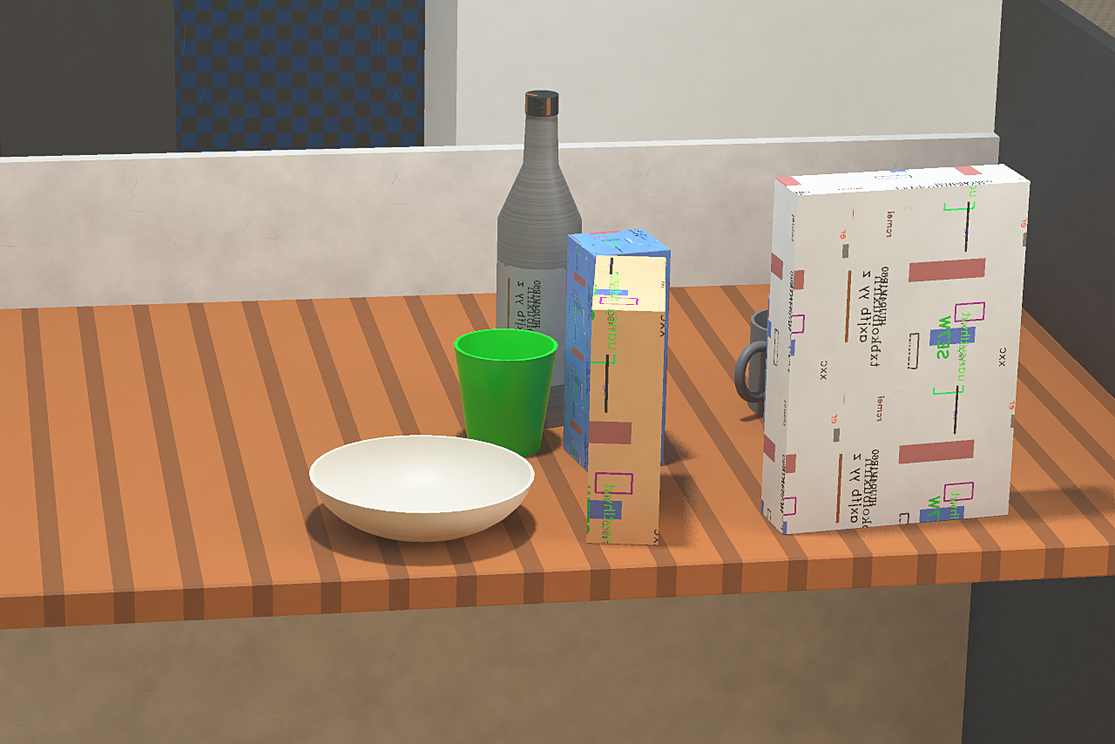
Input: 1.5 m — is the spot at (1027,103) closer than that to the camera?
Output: no
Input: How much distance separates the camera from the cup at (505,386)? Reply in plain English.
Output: By my estimate, the cup at (505,386) is 2.93 m from the camera.
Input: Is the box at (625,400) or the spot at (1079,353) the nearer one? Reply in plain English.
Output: Comparing the box at (625,400) and the spot at (1079,353), the smaller distance from the camera belongs to the box at (625,400).
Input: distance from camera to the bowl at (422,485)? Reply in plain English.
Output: From the viewpoint of this photo, the bowl at (422,485) is 2.86 m away.
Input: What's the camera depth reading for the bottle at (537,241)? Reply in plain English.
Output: From where the picture was taken, the bottle at (537,241) is about 2.98 m away.
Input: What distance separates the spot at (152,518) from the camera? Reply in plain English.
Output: The camera is separated from the spot at (152,518) by 2.81 m.
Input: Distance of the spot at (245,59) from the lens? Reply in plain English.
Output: The distance from the camera to the spot at (245,59) is 6.20 m.
